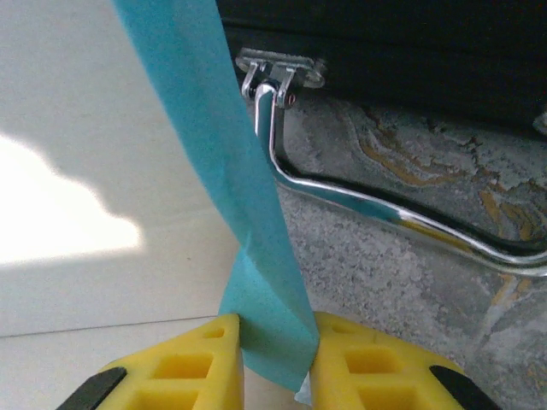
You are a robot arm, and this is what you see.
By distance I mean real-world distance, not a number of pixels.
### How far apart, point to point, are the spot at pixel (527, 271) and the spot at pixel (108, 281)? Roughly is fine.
153 millimeters

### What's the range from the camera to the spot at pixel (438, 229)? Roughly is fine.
100 millimeters

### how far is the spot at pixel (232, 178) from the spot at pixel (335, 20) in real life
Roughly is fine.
52 millimeters

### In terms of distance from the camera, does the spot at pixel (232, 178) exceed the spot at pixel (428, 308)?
No

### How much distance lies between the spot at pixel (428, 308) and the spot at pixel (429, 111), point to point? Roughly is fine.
62 millimeters

